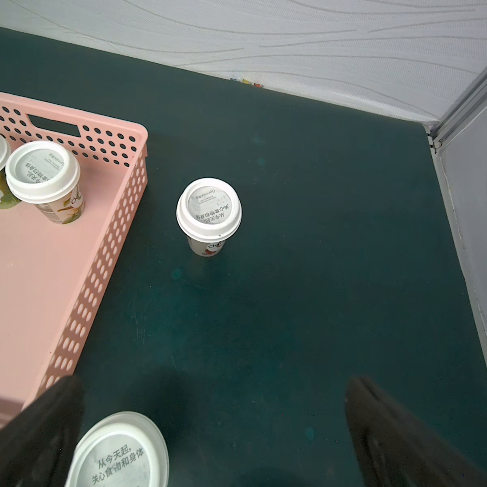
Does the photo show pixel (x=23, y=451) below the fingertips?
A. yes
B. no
A
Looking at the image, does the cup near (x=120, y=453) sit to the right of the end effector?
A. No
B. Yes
A
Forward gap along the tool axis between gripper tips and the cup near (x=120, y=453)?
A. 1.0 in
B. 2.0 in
B
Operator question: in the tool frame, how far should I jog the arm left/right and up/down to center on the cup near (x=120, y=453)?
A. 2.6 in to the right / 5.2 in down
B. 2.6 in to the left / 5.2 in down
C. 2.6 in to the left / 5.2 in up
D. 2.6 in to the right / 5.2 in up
B
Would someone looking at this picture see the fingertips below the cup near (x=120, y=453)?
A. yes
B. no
B
